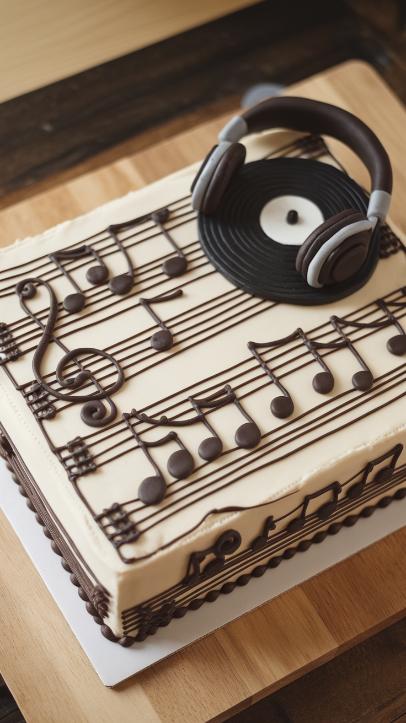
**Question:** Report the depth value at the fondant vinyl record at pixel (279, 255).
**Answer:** 69.6 cm

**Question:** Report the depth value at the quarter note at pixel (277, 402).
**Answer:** 64.2 cm

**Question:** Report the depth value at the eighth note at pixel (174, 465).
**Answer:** 62.0 cm

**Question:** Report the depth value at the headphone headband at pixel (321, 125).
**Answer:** 73.4 cm

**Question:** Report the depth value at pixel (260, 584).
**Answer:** 70.4 cm

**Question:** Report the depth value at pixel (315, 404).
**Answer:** 65.1 cm

